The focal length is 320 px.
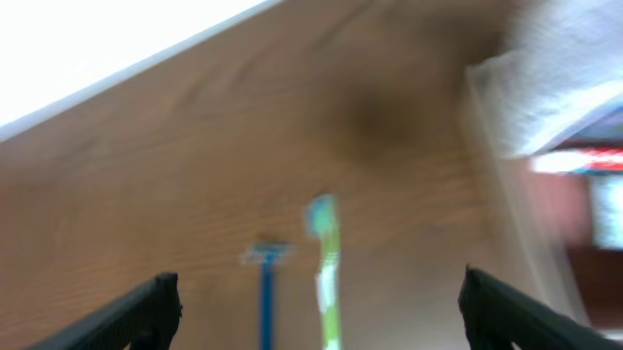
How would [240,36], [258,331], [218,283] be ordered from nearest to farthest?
[258,331] < [218,283] < [240,36]

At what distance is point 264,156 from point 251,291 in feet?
0.505

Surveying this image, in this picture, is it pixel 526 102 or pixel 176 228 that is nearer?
pixel 526 102

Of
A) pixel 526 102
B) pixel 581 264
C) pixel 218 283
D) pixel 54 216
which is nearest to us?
pixel 581 264

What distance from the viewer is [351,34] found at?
37.8 cm

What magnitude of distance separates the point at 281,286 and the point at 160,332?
0.258 metres

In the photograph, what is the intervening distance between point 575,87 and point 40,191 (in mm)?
712

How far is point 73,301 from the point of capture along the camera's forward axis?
42.2 centimetres

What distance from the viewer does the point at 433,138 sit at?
0.321m

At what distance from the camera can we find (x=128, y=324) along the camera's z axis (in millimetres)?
75

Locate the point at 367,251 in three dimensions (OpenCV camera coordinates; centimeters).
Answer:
(5.4, 7.5, 31.6)

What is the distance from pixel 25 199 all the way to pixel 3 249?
0.267ft

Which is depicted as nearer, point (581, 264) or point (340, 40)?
point (581, 264)

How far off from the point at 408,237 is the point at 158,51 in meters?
0.431

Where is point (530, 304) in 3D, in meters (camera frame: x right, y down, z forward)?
(0.047, 0.028, 0.067)

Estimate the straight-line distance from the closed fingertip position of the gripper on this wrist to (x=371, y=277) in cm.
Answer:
23.1

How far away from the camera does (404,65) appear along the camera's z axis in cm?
34.8

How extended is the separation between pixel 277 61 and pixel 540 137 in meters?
0.301

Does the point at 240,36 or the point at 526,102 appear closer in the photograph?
the point at 526,102

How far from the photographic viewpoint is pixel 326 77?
0.376 metres

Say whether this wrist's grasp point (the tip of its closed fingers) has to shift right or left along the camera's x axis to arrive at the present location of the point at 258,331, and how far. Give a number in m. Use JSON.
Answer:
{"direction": "left", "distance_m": 0.058}

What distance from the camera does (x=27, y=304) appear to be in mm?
447

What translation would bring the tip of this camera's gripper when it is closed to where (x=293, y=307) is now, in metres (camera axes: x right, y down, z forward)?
(-0.020, 0.103, 0.232)

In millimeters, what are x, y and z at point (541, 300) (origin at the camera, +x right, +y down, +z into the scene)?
(191, 105, 263)

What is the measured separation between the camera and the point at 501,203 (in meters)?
0.288

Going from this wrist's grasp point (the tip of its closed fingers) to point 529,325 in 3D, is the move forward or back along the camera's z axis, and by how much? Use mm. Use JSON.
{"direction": "back", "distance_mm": 33}

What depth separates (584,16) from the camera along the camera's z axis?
0.990ft
